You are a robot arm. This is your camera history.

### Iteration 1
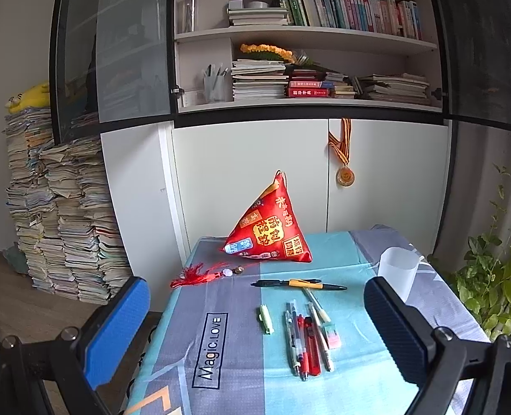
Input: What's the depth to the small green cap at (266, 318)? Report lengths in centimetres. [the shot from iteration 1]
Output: 41

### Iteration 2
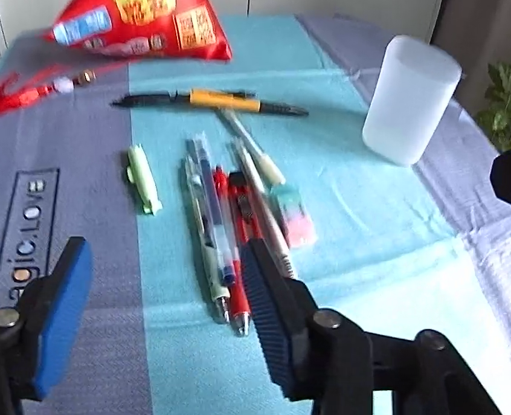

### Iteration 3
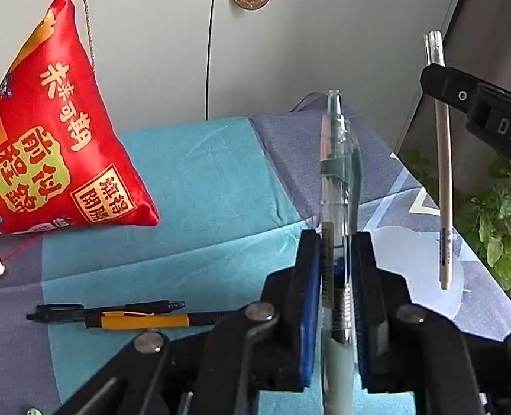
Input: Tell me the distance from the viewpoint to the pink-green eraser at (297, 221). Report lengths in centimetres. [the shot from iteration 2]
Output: 26

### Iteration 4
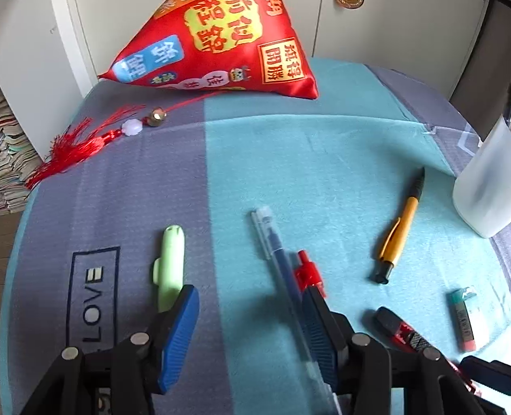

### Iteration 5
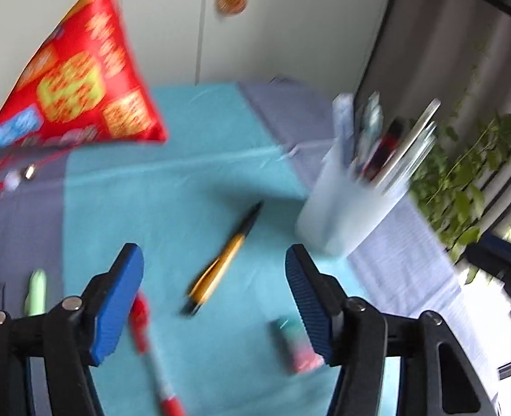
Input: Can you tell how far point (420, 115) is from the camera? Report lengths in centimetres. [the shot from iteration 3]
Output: 92
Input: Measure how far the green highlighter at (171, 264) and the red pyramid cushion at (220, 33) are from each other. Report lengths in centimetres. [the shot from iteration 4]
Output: 18

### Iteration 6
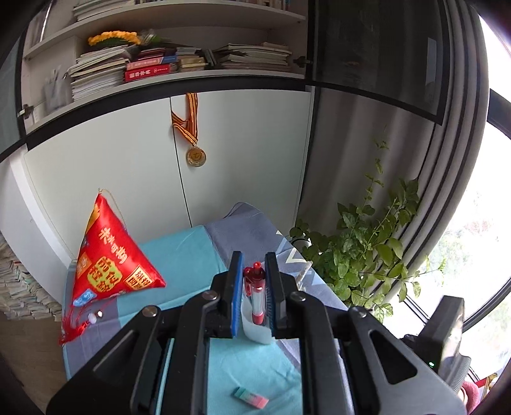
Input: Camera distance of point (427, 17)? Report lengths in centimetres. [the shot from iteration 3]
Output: 64
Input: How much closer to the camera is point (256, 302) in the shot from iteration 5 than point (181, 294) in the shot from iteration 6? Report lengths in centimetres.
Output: 11
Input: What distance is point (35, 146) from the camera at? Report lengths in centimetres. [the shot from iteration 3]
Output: 23
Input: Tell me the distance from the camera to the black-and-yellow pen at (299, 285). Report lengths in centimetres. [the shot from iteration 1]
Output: 49
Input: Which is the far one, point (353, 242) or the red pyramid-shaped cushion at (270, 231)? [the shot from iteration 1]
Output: point (353, 242)
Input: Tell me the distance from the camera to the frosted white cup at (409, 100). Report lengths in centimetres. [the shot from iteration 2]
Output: 29
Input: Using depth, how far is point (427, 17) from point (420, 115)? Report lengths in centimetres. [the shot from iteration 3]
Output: 34
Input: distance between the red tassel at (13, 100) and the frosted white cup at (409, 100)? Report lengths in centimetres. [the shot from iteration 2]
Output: 38
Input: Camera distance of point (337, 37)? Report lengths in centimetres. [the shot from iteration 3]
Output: 62
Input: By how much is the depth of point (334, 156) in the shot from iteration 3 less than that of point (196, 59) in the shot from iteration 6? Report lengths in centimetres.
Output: 34
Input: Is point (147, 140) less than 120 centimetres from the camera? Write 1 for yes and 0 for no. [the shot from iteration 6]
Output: 1
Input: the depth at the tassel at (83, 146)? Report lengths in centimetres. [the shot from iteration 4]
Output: 19
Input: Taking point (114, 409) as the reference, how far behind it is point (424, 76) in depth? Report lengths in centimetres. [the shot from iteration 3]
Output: 11
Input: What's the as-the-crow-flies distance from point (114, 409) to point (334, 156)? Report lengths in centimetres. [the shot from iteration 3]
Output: 11
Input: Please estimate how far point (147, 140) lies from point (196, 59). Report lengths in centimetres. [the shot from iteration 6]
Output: 30
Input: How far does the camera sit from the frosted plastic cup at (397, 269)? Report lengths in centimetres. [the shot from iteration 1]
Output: 38
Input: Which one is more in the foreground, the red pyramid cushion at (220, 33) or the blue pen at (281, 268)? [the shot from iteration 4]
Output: blue pen
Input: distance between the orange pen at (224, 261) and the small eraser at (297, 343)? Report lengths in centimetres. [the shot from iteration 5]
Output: 9
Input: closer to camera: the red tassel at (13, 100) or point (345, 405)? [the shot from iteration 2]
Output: point (345, 405)
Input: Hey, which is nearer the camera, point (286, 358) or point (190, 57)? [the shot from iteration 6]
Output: point (286, 358)
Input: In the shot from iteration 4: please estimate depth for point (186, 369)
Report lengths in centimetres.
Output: 11
